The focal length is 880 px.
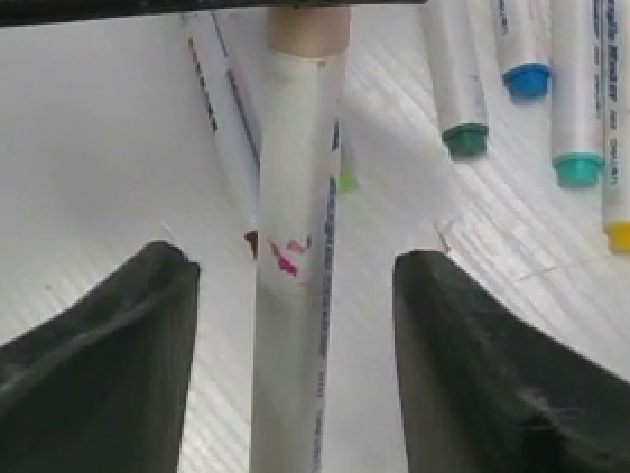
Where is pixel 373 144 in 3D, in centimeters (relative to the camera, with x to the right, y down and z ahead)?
(1.7, -2.6, 24.9)

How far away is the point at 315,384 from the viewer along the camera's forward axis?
14.8 cm

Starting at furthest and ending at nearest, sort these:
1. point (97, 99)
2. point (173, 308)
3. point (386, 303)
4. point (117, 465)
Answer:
point (97, 99) → point (386, 303) → point (173, 308) → point (117, 465)

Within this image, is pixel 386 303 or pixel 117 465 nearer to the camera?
pixel 117 465

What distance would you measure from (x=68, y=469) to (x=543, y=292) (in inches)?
7.02

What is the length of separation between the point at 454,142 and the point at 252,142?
5.7 centimetres

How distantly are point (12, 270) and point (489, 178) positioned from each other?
0.464 ft

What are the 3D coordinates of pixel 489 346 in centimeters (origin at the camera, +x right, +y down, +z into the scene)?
(1.9, 1.2, 9.9)

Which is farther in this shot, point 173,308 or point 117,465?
point 173,308

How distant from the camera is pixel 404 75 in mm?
249

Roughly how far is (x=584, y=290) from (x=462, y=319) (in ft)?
0.455

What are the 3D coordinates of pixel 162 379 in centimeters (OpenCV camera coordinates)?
(-2.2, 2.0, 12.9)

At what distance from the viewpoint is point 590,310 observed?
23.4 centimetres

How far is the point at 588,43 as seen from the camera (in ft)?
0.760

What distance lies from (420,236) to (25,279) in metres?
0.116

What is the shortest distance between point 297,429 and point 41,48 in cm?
17.1

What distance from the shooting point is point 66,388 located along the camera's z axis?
8.5 cm

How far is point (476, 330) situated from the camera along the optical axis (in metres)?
0.104

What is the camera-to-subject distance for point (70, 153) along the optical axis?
0.263 m

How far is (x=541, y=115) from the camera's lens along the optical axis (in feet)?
0.793

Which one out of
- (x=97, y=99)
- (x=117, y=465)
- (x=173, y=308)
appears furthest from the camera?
(x=97, y=99)

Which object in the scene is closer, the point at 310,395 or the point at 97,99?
the point at 310,395

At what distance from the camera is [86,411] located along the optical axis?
8.4cm
